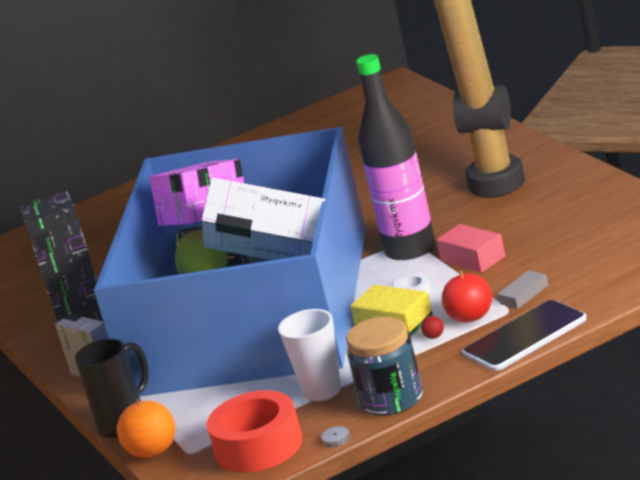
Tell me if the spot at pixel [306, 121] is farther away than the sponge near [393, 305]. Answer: Yep.
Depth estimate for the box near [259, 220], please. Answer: 283 cm.
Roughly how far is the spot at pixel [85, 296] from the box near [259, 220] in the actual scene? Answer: 31 cm.
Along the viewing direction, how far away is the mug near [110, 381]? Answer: 271 cm.
